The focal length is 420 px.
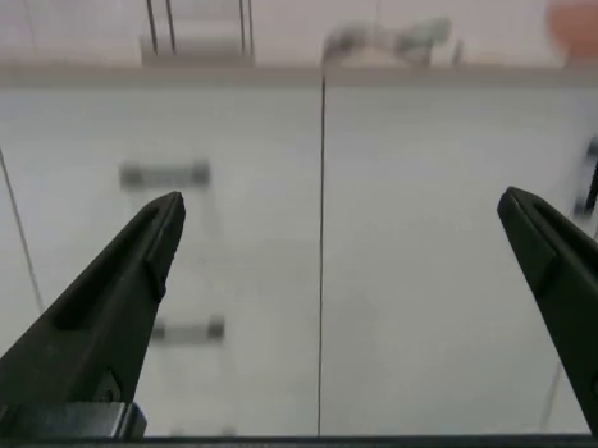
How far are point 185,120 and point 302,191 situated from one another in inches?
6.37

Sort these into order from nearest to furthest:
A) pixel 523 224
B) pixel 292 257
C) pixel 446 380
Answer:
pixel 523 224
pixel 292 257
pixel 446 380

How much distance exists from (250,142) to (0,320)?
1.407 feet

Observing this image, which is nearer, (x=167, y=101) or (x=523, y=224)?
(x=523, y=224)

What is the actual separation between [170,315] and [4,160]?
276 millimetres

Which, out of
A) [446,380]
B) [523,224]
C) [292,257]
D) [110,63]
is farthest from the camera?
[446,380]

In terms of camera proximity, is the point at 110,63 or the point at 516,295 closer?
the point at 110,63

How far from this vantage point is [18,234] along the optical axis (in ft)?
1.76

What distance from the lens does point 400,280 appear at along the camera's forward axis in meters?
0.59

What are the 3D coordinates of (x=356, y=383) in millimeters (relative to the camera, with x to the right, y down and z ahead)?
(93, 255, 663)

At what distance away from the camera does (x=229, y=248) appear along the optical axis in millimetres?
554

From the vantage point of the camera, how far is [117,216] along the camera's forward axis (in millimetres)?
533

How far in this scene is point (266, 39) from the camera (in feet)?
1.49

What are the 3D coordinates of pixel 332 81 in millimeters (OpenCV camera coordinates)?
(38, -162, 475)

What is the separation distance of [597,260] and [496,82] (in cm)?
46.6

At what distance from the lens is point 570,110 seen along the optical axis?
50.8cm

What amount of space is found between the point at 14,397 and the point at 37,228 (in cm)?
54.9

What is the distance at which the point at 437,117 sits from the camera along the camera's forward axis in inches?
19.67

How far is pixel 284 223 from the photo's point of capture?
0.54m

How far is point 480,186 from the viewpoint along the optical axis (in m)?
0.54

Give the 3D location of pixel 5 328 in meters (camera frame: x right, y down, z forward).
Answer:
(-0.406, 0.145, 0.590)

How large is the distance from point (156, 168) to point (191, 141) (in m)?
0.06

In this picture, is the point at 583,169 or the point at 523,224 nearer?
the point at 523,224
